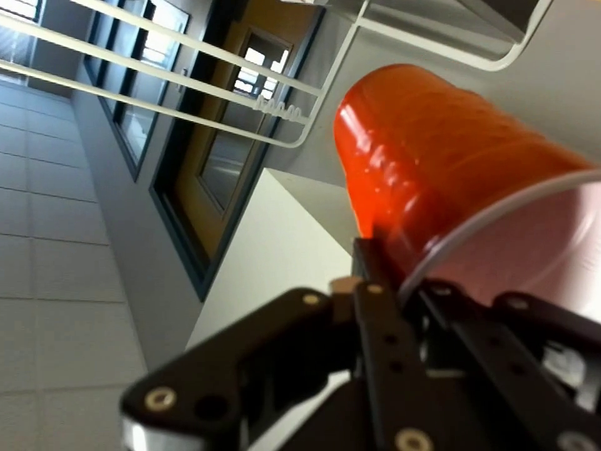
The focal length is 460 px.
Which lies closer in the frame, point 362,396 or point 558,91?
point 362,396

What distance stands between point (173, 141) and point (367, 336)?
10.737 feet

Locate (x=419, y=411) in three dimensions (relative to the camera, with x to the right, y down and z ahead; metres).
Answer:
(0.019, 0.030, 0.075)

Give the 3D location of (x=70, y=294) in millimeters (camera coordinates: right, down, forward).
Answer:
(-1133, 341, 2231)

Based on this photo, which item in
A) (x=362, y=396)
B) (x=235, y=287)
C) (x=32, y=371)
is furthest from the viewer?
(x=32, y=371)

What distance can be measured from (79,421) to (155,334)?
0.804 m

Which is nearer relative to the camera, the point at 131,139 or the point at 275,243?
the point at 275,243

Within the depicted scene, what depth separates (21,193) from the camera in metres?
2.739

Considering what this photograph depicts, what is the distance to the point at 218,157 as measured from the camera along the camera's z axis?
2877 millimetres

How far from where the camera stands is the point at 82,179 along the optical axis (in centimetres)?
324.2

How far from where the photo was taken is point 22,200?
8.854ft

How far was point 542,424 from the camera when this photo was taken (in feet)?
0.242

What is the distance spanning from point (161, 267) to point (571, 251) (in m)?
2.662

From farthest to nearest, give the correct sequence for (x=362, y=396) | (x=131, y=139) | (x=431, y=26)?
1. (x=131, y=139)
2. (x=431, y=26)
3. (x=362, y=396)

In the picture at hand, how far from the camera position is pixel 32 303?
6.788 feet

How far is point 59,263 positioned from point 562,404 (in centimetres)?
266.1

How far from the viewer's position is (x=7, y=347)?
1822 millimetres

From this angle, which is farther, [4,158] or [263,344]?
[4,158]

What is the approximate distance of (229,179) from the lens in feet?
8.935

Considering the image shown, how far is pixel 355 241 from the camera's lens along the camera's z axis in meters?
0.166

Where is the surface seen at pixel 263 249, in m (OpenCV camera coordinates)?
(-0.085, 0.056, 1.058)

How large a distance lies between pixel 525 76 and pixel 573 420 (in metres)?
0.759

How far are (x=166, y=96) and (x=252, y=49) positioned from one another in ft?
3.077
